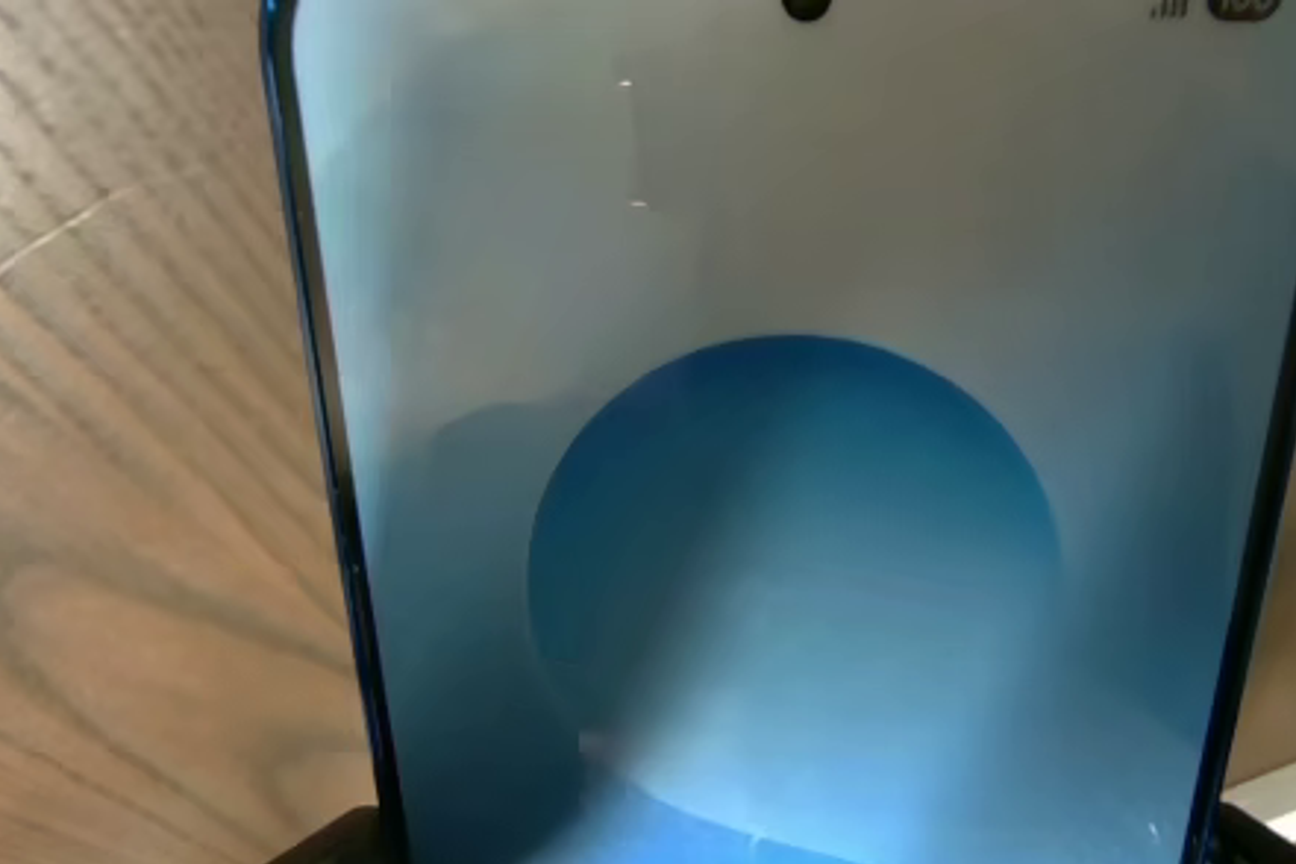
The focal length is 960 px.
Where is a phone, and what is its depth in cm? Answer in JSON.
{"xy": [815, 289], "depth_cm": 7.0}
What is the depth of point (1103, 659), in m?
0.080
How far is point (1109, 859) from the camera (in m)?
0.087
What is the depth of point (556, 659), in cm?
8.2
